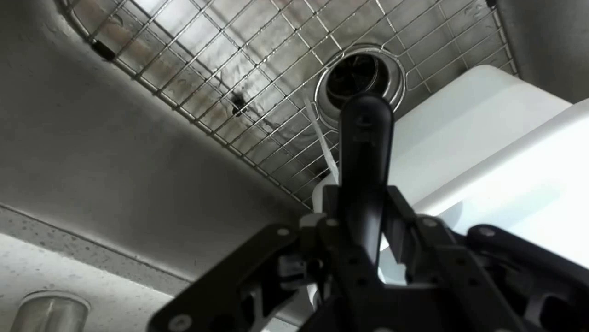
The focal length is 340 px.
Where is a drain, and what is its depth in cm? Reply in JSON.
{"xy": [365, 70], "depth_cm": 44.4}
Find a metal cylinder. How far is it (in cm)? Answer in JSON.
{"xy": [52, 310], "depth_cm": 23.5}
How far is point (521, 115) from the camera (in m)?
0.322
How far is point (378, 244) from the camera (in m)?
0.156
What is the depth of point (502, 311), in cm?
7.4
